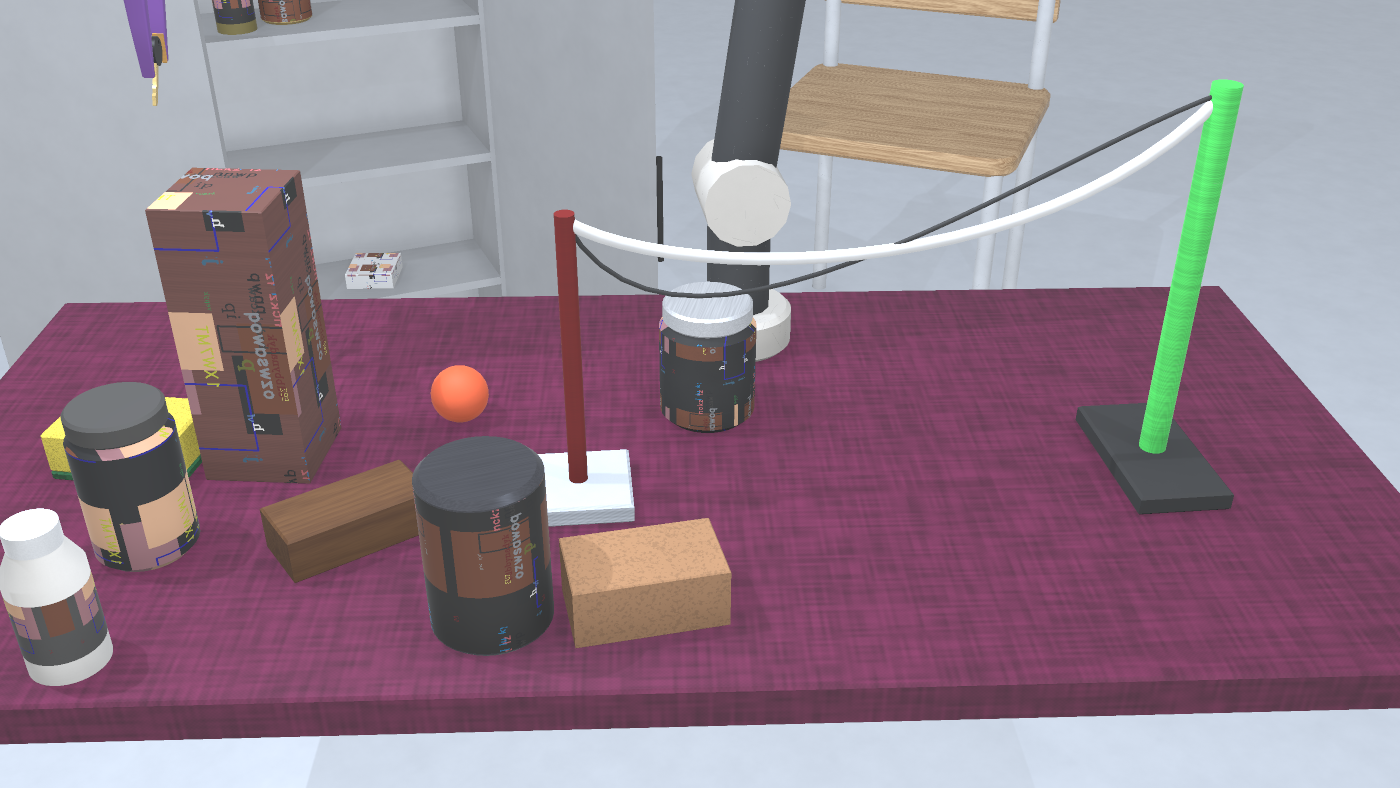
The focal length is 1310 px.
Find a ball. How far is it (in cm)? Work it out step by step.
Position in the image: (459, 393)
Edge pixels: (434, 406), (485, 381)
Size in pixels = √((485 − 434)² + (406 − 381)²) = 57 px
True size ≈ 4.2 cm
Depth = focal length × true size / size in pixels = 1310 × 4.2 / 57 = 96.5 cm
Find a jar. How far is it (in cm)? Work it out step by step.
Position in the image: (707, 358)
Edge pixels: (708, 298), (708, 432)
Size in pixels = 432 − 298 = 134 px
True size ≈ 9.9 cm
Depth = focal length × true size / size in pixels = 1310 × 9.9 / 134 = 96.8 cm
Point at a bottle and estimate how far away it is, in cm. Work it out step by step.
Position in the image: (52, 600)
Edge pixels: (24, 511), (76, 681)
Size in pixels = √((76 − 24)² + (681 − 511)²) = 178 px
True size ≈ 10.3 cm
Depth = focal length × true size / size in pixels = 1310 × 10.3 / 178 = 75.8 cm
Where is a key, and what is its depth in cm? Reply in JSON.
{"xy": [157, 62], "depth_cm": 92.5}
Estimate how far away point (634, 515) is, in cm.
87.5
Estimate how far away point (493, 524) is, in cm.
71.5
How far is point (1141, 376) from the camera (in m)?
1.05
